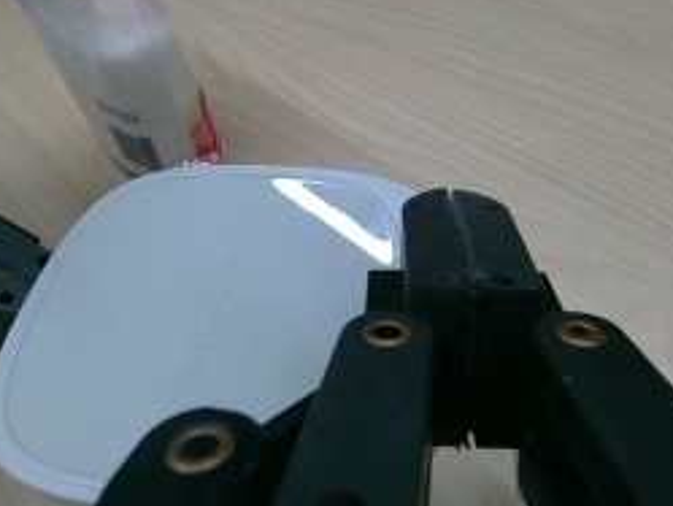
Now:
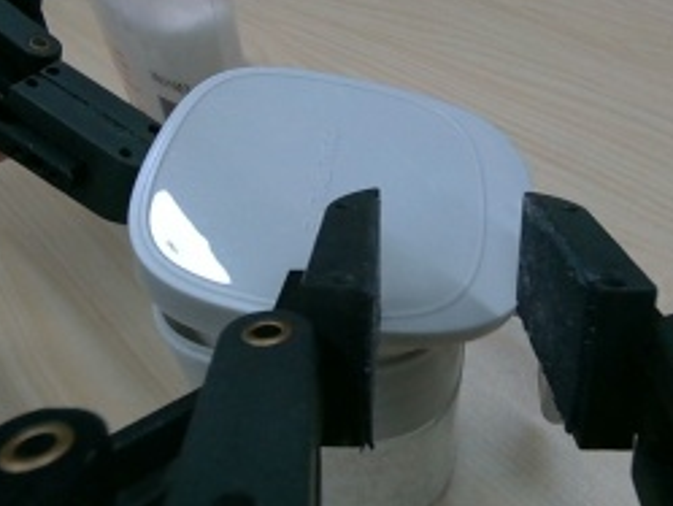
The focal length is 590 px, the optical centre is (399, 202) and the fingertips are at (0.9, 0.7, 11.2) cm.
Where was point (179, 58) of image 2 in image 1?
[123, 86]
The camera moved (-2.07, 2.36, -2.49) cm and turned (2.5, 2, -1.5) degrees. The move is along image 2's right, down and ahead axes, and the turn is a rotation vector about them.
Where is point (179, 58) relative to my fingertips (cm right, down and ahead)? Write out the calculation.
Match in image 1: (123, 86)
Lens distortion: small
With the camera's turn undone = (123, 86) rotated by (-2.5, -2, 1.5) degrees = (103, 103)
Shift in x = 103 - 179 = -76 px
Pixels from centre = 103 - 399 = -296 px
Depth = (focal length * move right - pixels from centre * move ahead) / shift = (590 * (-2.07) - (-296) * (-2.49)) / (-76) = (-1221.3 - 737.04) / (-76) = -1958.34 / (-76) = 25.8 cm
Right of the camera = (x - centre x) * depth / focal length = (179 - 399) * 25.8 / 590 = -9.6 cm
Down from the camera = (y - centre y) * depth / focal length = (58 - 202) * 25.8 / 590 = -6.3 cm
From the fingertips = (right, down, depth) - fingertips = (-9.6, -6.3, 25.8) - (0.9, 0.7, 11.2) = (-10.5, -7.0, 14.6) cm
Between the fingers? no
